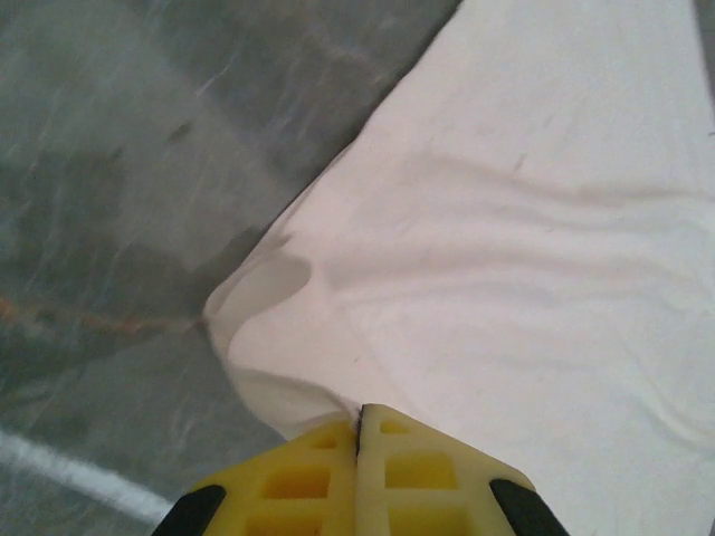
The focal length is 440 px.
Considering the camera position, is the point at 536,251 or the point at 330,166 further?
the point at 536,251

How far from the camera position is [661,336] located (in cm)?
36.8

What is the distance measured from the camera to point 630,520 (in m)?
0.390

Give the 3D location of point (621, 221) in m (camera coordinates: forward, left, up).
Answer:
(0.306, -0.189, 0.033)

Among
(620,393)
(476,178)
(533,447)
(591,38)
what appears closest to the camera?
(476,178)

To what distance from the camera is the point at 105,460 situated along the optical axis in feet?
0.497

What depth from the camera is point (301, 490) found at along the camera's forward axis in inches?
2.77

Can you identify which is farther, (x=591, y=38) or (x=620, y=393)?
(x=620, y=393)

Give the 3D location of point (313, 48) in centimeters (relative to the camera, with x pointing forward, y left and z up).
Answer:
(16.9, 1.5, 8.5)

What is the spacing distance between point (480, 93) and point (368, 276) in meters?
0.109

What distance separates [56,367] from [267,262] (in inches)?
3.05

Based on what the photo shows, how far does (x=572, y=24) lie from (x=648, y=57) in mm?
88

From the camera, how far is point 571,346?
294 mm

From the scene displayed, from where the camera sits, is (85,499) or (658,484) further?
(658,484)

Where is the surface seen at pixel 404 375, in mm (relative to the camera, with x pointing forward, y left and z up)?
(218, -26, -53)

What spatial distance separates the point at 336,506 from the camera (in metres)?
0.060

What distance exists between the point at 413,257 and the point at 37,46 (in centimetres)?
15.8

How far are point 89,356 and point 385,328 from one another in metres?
0.120

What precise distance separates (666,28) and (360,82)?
0.845ft

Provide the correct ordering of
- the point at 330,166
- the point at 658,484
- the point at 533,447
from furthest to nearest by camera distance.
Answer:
the point at 658,484 > the point at 533,447 > the point at 330,166

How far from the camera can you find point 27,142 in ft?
0.417

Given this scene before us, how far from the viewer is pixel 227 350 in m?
0.168

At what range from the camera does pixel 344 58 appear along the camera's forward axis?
176 millimetres
